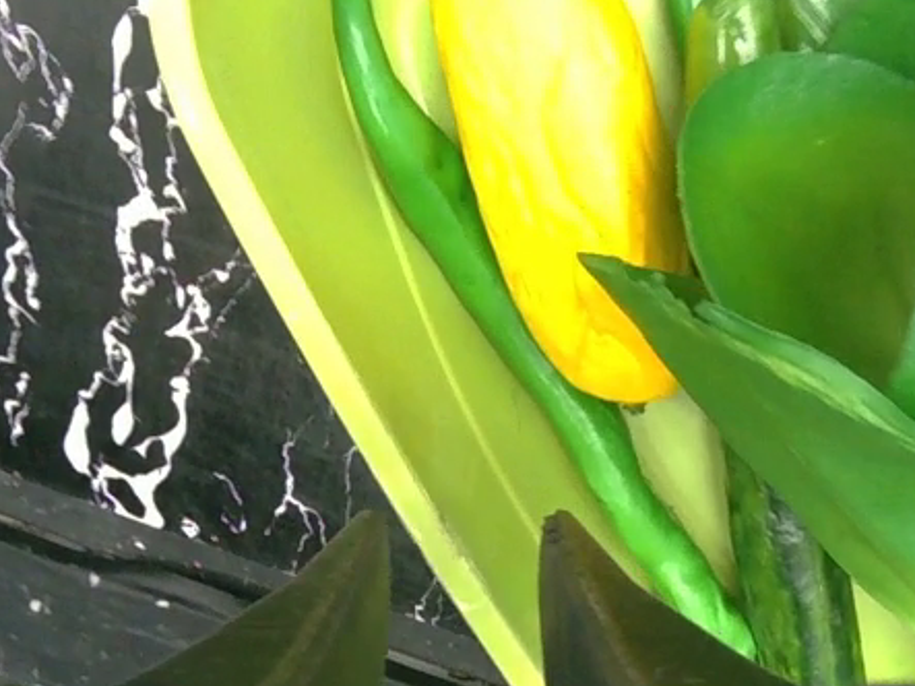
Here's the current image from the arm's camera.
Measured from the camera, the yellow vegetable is 0.199 m away.
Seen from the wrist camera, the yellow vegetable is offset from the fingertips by 0.022 m right.
